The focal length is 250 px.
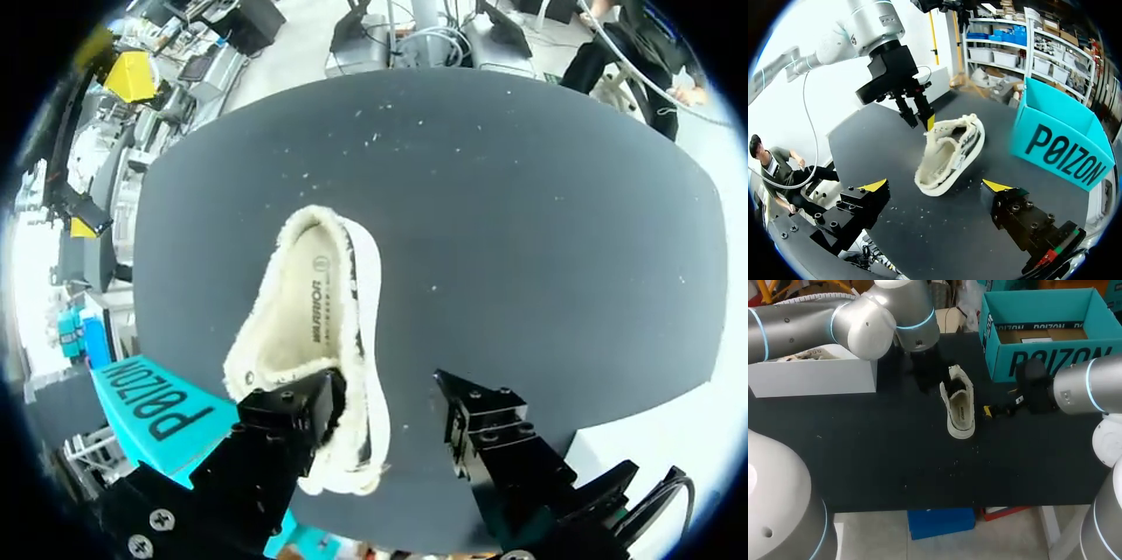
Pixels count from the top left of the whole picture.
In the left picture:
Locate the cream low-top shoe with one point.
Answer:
(368, 338)

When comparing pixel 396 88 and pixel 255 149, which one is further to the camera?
pixel 255 149

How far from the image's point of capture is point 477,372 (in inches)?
7.60

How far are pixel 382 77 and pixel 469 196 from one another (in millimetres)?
163

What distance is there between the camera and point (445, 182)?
0.613ft

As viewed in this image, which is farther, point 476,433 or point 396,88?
point 396,88

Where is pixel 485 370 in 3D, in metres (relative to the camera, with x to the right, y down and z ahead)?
(0.086, 0.070, 0.191)

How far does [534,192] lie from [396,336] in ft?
0.567

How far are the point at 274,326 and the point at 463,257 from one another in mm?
155

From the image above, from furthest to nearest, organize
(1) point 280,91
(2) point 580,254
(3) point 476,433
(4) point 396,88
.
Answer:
1. (1) point 280,91
2. (4) point 396,88
3. (2) point 580,254
4. (3) point 476,433

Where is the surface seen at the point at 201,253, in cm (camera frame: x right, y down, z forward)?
(-23.6, -4.6, 25.2)

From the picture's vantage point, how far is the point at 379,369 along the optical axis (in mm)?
211

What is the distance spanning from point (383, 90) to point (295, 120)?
100mm

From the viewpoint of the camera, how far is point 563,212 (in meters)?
0.166

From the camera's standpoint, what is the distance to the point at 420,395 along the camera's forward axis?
205 mm

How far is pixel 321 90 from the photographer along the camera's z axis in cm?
20.3

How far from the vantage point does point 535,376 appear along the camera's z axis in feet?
0.596

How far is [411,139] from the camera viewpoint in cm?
18.9
